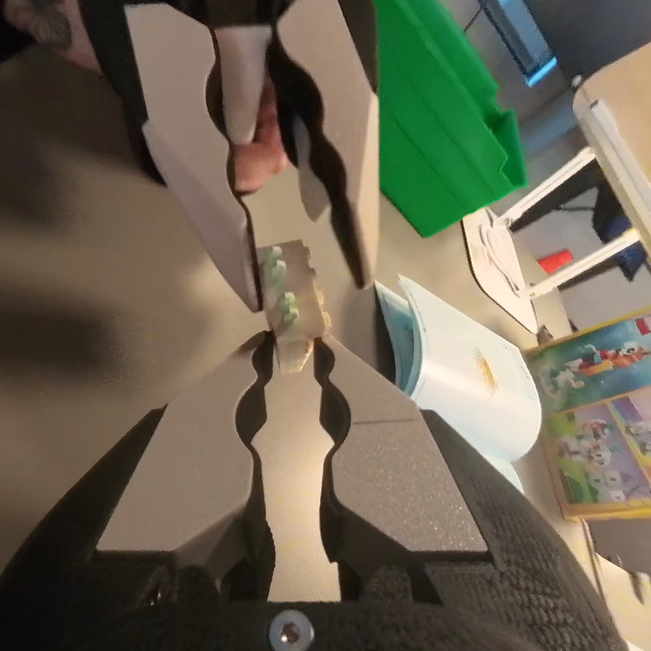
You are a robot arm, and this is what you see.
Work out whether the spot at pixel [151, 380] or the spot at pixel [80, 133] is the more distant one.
The spot at pixel [80, 133].
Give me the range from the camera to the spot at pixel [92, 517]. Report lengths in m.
0.062 m.
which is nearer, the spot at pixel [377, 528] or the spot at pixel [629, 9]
The spot at pixel [377, 528].
